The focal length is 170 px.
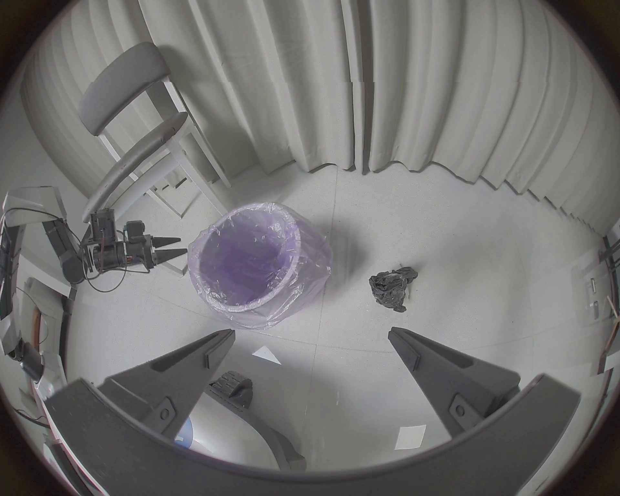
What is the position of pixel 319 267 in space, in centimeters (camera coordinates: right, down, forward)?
(1.9, 3.2, 28.9)

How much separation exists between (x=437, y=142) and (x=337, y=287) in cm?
71.2

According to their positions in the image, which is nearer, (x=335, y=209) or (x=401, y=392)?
(x=401, y=392)

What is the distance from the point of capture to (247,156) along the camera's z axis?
2.539 feet

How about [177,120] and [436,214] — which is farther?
[436,214]

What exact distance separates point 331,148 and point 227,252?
0.573 meters

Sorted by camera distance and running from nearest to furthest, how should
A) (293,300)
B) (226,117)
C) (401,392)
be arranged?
(293,300)
(401,392)
(226,117)

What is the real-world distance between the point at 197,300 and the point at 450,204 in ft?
3.375

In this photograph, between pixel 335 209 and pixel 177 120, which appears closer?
pixel 177 120

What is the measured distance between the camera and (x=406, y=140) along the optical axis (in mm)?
534

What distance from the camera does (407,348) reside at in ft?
0.232

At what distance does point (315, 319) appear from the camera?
0.446m

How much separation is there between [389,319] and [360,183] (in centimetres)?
51.4

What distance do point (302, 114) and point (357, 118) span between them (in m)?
0.195

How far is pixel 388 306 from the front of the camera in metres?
0.361

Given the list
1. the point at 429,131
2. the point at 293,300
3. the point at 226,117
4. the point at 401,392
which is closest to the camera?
the point at 293,300

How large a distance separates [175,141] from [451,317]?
83.5 centimetres

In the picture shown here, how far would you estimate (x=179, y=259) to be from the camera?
2.080ft

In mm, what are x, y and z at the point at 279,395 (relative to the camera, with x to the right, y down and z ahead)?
(-79, 394, 356)

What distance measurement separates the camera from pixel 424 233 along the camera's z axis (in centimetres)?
49.5

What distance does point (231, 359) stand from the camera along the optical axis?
0.417 metres

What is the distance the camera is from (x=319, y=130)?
22.52 inches

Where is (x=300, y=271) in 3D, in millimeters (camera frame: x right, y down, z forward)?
(-13, 36, 266)
